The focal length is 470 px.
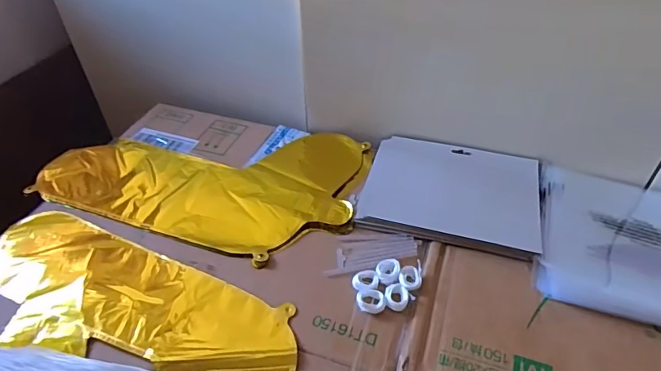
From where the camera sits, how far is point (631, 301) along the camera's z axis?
1.541 feet

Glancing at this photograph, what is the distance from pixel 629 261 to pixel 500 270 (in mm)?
134

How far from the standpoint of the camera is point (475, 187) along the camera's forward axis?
1.927ft

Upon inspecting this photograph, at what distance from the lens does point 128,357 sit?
439mm

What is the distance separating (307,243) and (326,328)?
0.350 feet

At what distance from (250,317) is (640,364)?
1.191 ft

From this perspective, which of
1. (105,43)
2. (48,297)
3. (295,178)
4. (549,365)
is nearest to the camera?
(549,365)

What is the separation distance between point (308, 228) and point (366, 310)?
0.406ft

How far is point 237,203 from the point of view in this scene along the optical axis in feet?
1.88

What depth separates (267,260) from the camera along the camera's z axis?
0.51 metres

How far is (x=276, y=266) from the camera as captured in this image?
19.96 inches

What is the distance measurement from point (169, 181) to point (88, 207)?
0.10m

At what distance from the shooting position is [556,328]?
1.483 feet

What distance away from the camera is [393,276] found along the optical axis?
1.599ft

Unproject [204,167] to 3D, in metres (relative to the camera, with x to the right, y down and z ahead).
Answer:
(-0.171, -0.025, 0.632)

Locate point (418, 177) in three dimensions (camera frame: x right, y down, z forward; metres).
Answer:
(0.113, -0.010, 0.602)

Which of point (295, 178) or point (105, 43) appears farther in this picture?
point (105, 43)

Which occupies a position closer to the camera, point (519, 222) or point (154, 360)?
point (154, 360)

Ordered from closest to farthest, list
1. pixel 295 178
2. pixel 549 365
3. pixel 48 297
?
pixel 549 365, pixel 48 297, pixel 295 178

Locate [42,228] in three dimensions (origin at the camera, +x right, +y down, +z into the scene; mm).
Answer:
(-335, 50, 539)

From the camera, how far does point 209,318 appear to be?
45.9 centimetres

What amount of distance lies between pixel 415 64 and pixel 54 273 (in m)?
0.53

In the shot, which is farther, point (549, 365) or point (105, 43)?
point (105, 43)
